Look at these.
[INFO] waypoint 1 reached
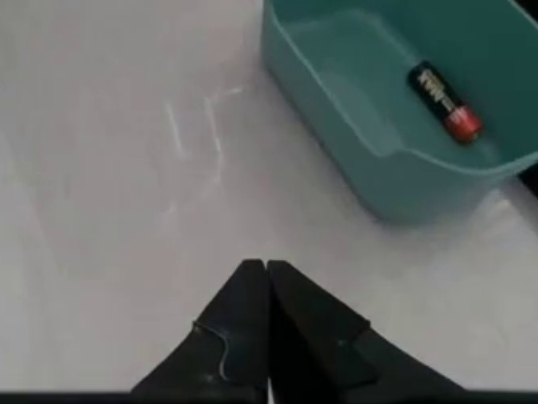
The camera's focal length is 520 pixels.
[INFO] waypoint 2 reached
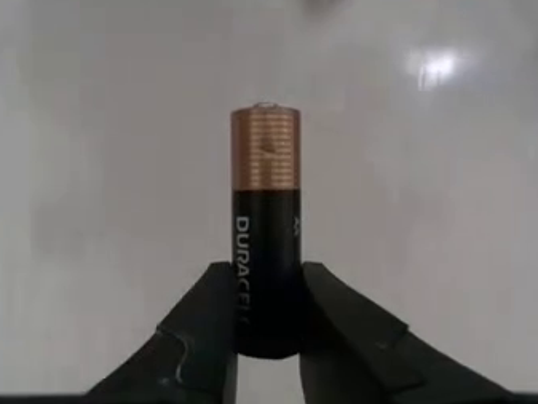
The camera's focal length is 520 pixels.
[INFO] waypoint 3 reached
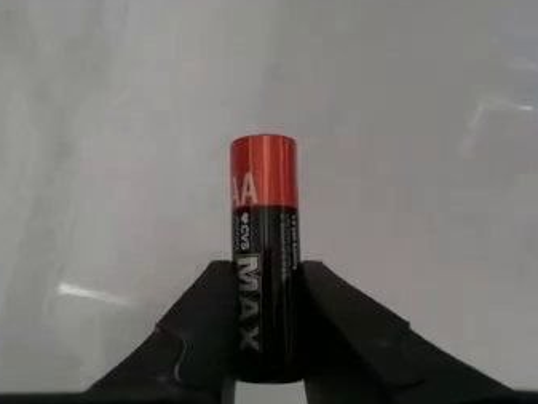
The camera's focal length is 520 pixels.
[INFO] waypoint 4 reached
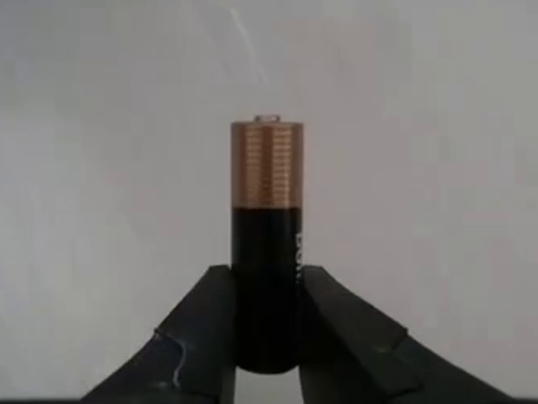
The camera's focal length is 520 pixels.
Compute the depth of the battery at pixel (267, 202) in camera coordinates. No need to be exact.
About 10 cm
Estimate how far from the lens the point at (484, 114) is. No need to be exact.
About 18 cm
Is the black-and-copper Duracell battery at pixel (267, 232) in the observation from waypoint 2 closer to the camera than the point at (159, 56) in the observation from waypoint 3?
Yes
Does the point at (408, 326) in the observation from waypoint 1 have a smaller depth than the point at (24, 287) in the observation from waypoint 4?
No
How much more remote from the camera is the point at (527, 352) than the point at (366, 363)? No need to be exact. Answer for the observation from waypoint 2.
About 14 cm
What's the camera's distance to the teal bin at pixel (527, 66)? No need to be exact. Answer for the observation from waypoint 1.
About 25 cm
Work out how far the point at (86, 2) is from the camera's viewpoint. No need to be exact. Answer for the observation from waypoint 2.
About 25 cm
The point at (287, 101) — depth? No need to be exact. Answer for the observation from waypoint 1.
About 27 cm
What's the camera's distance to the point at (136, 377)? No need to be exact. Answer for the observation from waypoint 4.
About 6 cm
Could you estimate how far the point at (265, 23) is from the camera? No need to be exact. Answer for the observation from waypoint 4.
About 19 cm
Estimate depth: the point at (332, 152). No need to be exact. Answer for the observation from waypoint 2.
About 24 cm
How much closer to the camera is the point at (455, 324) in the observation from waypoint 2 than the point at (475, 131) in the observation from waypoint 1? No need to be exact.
6 cm
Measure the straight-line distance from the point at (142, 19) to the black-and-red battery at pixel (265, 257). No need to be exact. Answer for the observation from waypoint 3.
About 13 cm
